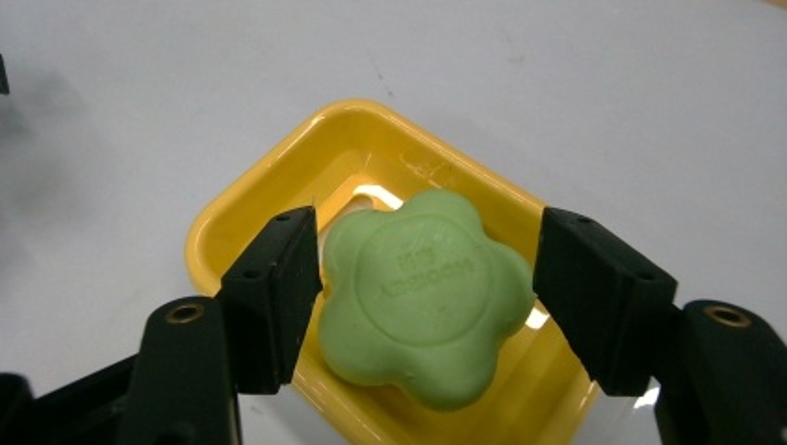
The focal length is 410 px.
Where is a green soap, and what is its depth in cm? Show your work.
Location: (422, 297)
Edges: (324, 261), (522, 326)
Size in pixels = √((522 - 324)² + (326 - 261)²) = 208 px
Actual size ≈ 5.9 cm
Depth = focal length × actual size / size in pixels = 410 × 5.9 / 208 = 11.6 cm
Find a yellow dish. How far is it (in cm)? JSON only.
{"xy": [270, 186], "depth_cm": 14.8}
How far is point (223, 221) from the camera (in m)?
0.138
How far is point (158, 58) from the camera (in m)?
0.227
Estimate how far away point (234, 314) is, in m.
0.069
